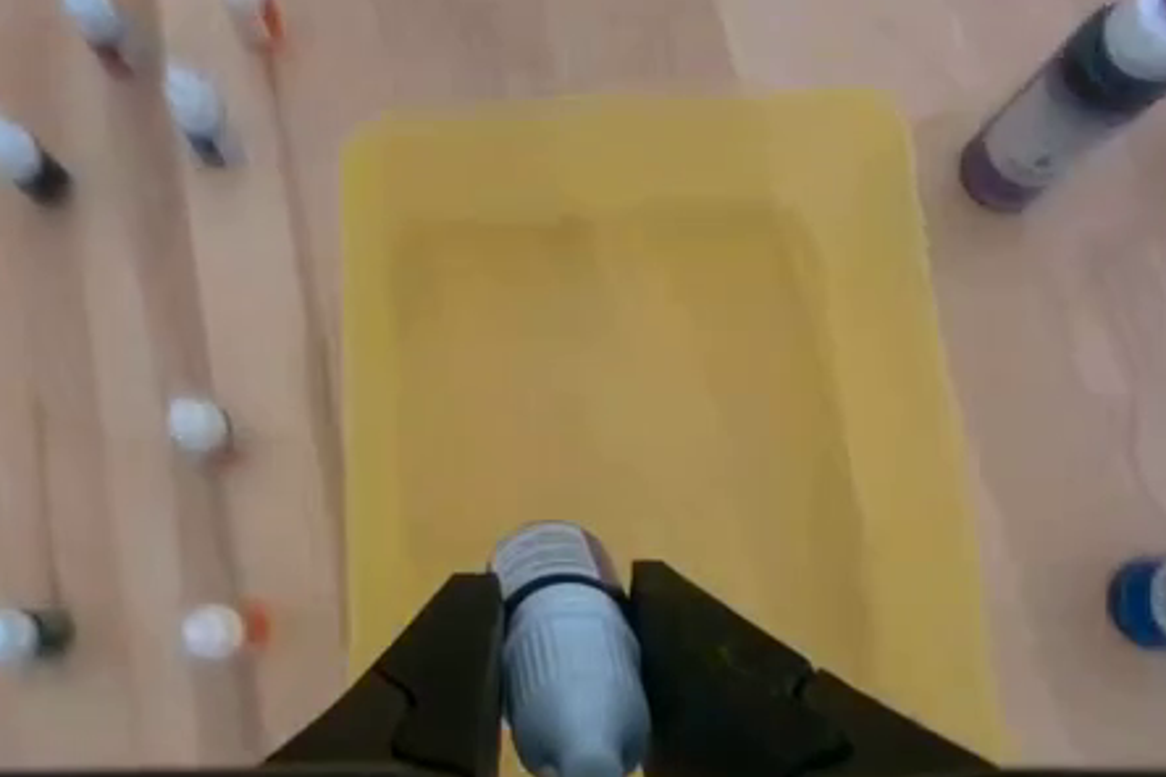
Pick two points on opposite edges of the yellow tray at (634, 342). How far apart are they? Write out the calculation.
Physical size ≈ 22.7 cm
Edge pixels: (348, 437), (957, 422)
Apparent size = sqrt((957 - 348)^2 + (437 - 422)^2) = 609 px
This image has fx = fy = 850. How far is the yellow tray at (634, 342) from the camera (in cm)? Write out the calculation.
Depth = focal length * physical size / apparent size = 850 * 22.7 / 609 = 31.7 cm
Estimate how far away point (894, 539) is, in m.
0.308
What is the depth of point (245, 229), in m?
0.340
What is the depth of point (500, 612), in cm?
8.8
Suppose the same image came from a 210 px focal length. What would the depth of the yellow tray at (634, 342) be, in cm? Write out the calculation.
Depth = focal length * physical size / apparent size = 210 * 22.7 / 609 = 7.8 cm
